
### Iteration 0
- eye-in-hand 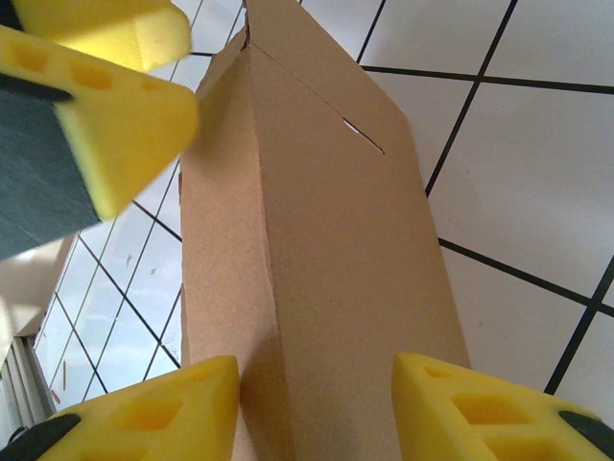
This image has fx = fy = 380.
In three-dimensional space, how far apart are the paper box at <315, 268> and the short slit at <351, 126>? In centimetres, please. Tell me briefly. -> Estimated: 8.4 centimetres.
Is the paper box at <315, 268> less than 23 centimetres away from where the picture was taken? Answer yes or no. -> Yes.
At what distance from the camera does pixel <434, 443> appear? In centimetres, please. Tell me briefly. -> 6.4 centimetres from the camera.

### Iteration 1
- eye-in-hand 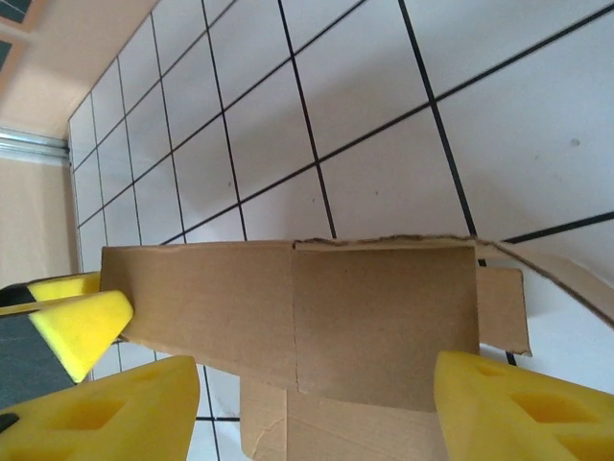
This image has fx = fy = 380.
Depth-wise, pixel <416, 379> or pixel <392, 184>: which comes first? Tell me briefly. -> Pixel <416, 379>, by the look of it.
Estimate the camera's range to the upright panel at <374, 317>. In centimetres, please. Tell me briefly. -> Roughly 10.3 centimetres.
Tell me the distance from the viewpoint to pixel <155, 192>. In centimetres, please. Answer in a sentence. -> The depth is 47.2 centimetres.

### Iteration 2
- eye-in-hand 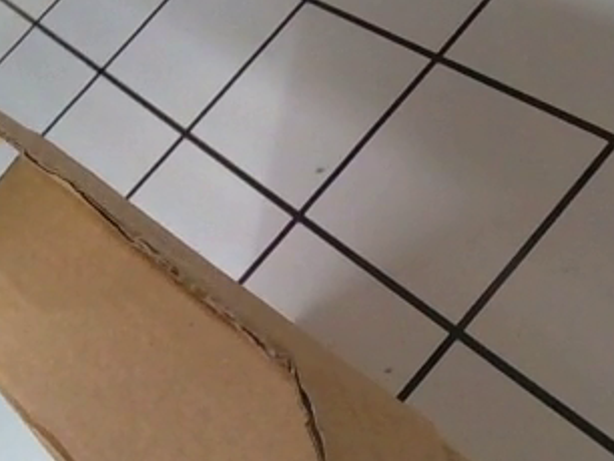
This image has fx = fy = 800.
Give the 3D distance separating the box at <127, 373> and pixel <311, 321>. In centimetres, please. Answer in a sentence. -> The distance is about 17.6 centimetres.
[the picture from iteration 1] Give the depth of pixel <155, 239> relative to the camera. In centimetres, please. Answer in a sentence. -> It's 46.8 centimetres away.
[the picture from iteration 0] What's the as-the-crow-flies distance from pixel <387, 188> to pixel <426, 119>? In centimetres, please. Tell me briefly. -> About 9.3 centimetres.

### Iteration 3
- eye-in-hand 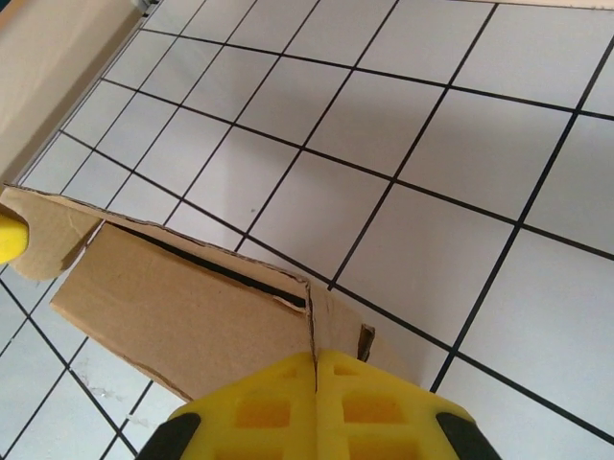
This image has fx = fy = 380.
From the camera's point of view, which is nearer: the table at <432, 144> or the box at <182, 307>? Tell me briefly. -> the box
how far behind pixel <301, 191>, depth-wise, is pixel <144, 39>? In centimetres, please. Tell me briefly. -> 22.2 centimetres farther.
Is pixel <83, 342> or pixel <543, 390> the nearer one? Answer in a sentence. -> It's pixel <543, 390>.
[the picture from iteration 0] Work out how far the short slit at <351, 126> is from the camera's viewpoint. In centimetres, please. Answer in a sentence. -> The short slit at <351, 126> sits about 16.8 centimetres away.
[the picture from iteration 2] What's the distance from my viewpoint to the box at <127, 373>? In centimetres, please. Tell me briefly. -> Around 16.5 centimetres.
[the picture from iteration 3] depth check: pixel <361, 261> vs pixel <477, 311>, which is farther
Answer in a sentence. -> Pixel <361, 261>, it's more distant.
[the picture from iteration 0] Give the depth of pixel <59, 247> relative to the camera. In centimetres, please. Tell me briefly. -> Looks like 66.3 centimetres.
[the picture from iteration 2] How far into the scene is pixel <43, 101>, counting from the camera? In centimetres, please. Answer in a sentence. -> Its depth is about 50.8 centimetres.
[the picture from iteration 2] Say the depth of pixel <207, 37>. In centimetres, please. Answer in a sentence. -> The camera is 46.4 centimetres from pixel <207, 37>.
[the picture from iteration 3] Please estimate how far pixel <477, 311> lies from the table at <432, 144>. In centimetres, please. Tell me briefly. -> Just about 14.1 centimetres.
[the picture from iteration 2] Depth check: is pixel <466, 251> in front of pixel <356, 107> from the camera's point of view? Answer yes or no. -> Yes.
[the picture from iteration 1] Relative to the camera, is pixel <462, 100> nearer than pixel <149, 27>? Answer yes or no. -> Yes.
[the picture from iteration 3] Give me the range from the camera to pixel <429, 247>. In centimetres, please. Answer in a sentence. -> It's about 28.2 centimetres away.
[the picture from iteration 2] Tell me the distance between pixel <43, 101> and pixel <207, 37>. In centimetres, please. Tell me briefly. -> Roughly 12.2 centimetres.
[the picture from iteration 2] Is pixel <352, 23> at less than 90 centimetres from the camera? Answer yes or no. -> Yes.
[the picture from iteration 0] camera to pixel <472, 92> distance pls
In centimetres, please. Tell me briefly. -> Looks like 22.9 centimetres.
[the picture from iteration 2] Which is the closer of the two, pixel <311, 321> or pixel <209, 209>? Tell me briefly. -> Should be pixel <311, 321>.
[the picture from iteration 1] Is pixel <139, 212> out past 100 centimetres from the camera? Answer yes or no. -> No.
